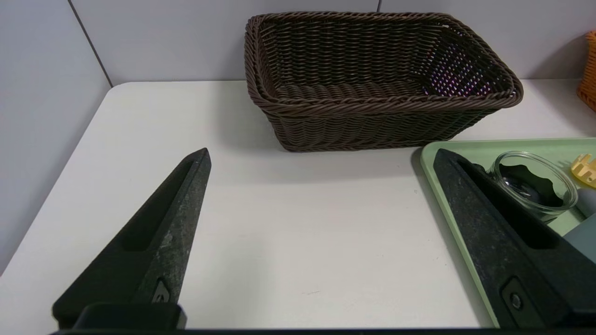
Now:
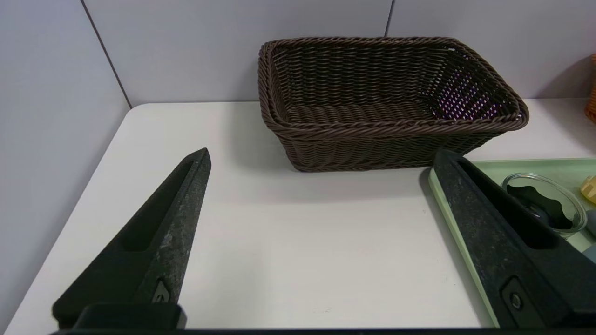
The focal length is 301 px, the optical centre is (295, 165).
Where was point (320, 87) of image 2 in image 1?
[310, 65]
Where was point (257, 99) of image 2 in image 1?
[244, 77]
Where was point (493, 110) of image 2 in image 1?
[487, 88]
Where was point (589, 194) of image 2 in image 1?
[579, 173]
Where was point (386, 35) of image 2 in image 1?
[379, 10]
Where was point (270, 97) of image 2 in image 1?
[257, 73]
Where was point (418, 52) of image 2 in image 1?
[411, 29]
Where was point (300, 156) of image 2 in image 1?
[289, 135]
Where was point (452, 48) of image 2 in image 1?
[446, 25]
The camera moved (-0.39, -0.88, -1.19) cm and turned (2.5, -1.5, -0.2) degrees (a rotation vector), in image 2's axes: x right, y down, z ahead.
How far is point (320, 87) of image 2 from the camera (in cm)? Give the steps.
Match in image 1: (310, 65)
Lens distortion: small
With the camera's turn undone = (310, 65) rotated by (-2.5, 1.5, 0.2) degrees = (318, 79)
Disparity in y = 79 - 87 = -8 px, too small to triangulate
Depth ≈ 46.2 cm
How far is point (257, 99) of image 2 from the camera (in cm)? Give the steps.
Match in image 1: (244, 77)
Lens distortion: small
With the camera's turn undone = (244, 77) rotated by (-2.5, 1.5, 0.2) degrees = (253, 91)
Disparity in y = 91 - 99 = -8 px, too small to triangulate
Depth ≈ 50.3 cm
